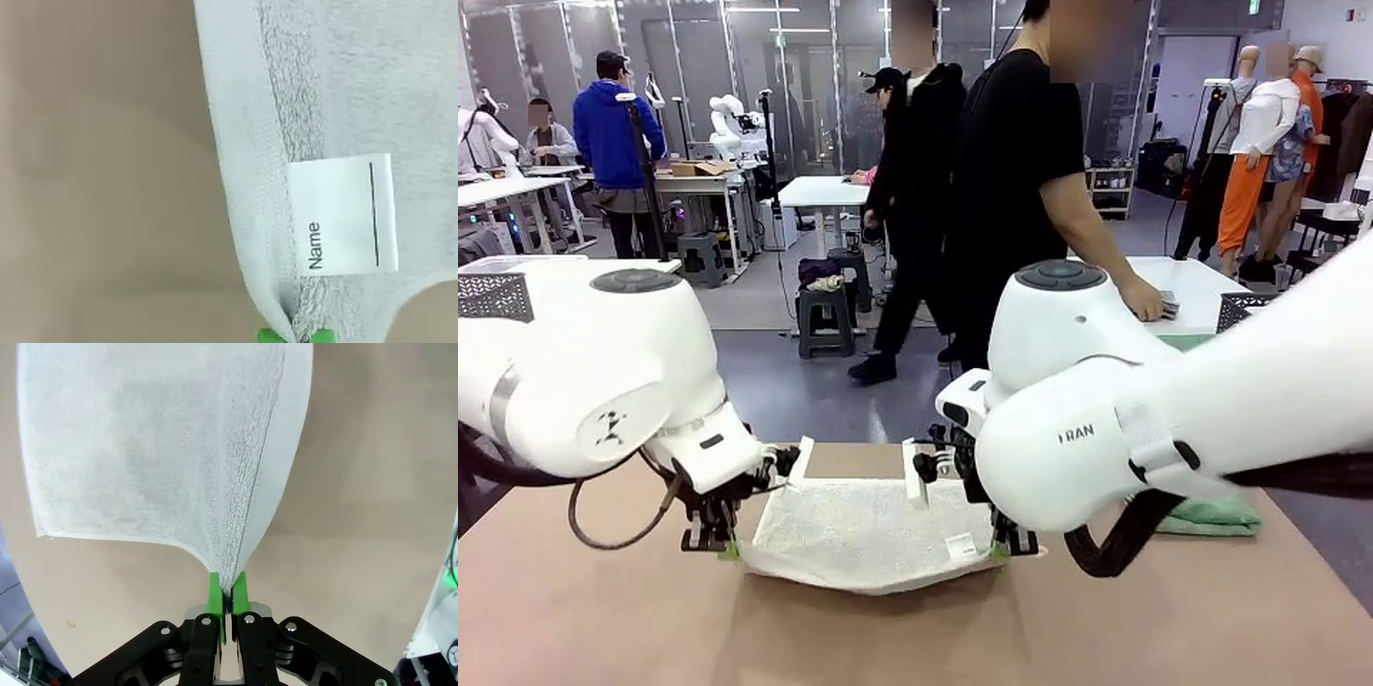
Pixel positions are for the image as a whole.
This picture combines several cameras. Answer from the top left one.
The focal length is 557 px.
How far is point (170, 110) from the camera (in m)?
0.219
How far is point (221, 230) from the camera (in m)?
0.244
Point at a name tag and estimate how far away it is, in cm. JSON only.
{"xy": [342, 211], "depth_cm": 13.2}
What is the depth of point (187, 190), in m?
0.234
